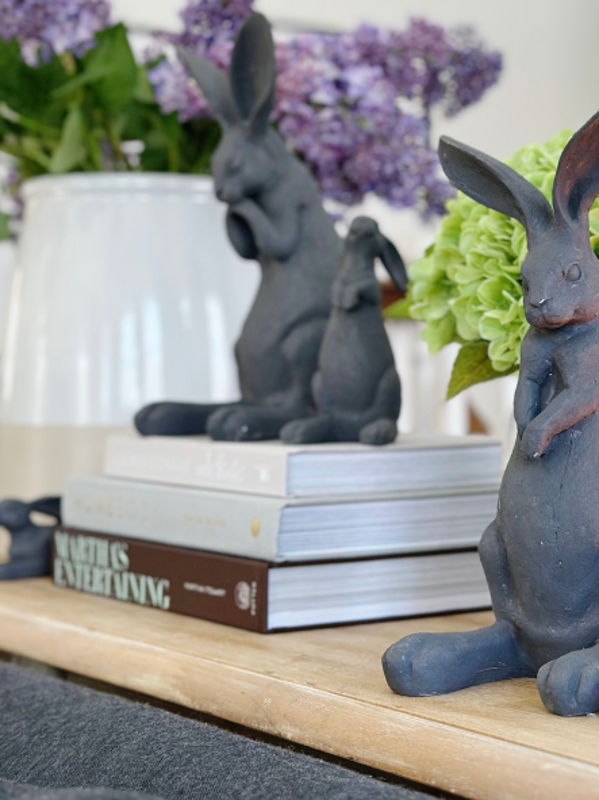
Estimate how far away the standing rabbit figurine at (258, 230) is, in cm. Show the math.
Edges: (263, 15), (213, 439)
Real size ≈ 32.0 cm
Size in the image = √((263 - 213)² + (439 - 15)²) = 427 px
Focal length ≈ 1260 px
Distance from the camera = focal length × real size / size in the image = 1260 × 32.0 / 427 = 94.4 cm
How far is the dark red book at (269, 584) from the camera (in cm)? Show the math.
Edges: (52, 573), (488, 598)
Real size ≈ 29.0 cm
Size in the image = √((488 - 52)² + (598 - 573)²) = 437 px
Distance from the camera = focal length × real size / size in the image = 1260 × 29.0 / 437 = 83.6 cm
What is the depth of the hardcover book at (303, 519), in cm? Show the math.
Edges: (61, 514), (484, 530)
Real size ≈ 28.2 cm
Size in the image = √((484 - 61)² + (530 - 514)²) = 423 px
Distance from the camera = focal length × real size / size in the image = 1260 × 28.2 / 423 = 84.0 cm
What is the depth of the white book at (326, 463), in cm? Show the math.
Edges: (103, 466), (501, 468)
Real size ≈ 27.1 cm
Size in the image = √((501 - 103)² + (468 - 466)²) = 398 px
Distance from the camera = focal length × real size / size in the image = 1260 × 27.1 / 398 = 85.8 cm
